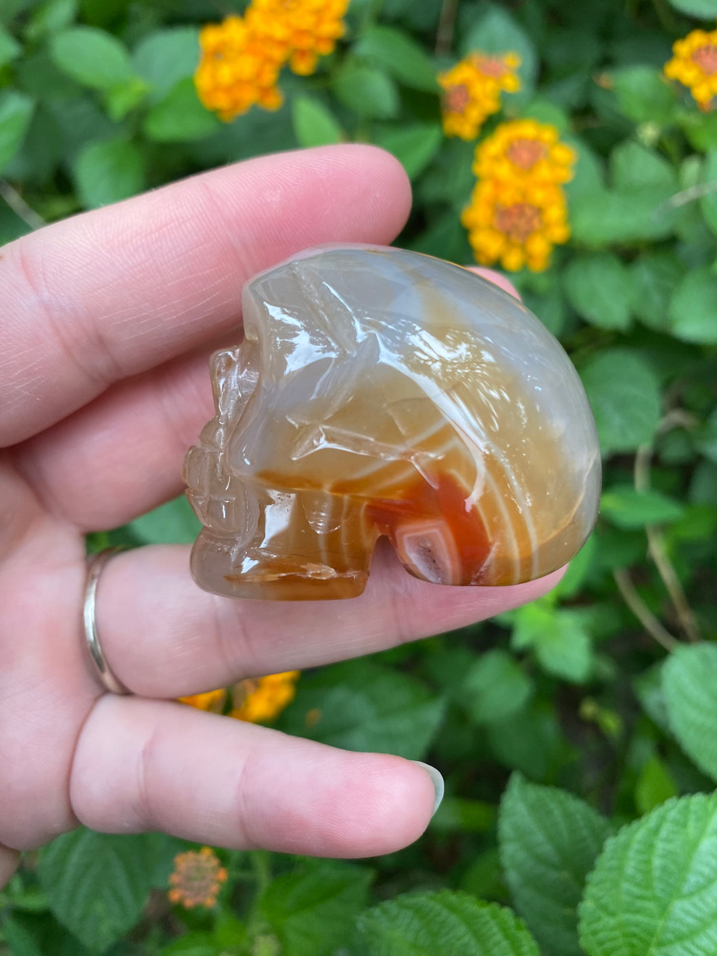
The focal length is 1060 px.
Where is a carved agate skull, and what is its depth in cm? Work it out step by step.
Location: (388, 432)
Edges: (190, 449), (592, 421)
Size in the image = sqrt((592 - 190)^2 + (449 - 421)^2) = 403 px
Physical size: about 5.1 cm
Distance from the camera = focal length * physical size / size in the image = 1060 * 5.1 / 403 = 13.4 cm
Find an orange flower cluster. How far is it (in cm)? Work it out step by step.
Location: (518, 196)
Edges: (509, 270), (532, 120)
Size in the image = sqrt((532 - 509)^2 + (270 - 120)^2) = 152 px
Physical size: about 2.5 cm
Distance from the camera = focal length * physical size / size in the image = 1060 * 2.5 / 152 = 17.4 cm
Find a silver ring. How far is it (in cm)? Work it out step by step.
Location: (92, 622)
Edges: (94, 555), (105, 689)
Size in the image = sqrt((105 - 94)^2 + (689 - 555)^2) = 134 px
Physical size: about 2.0 cm
Distance from the camera = focal length * physical size / size in the image = 1060 * 2.0 / 134 = 15.8 cm
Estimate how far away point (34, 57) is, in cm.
19.2
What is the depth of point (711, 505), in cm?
19.9
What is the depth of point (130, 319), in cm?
15.0
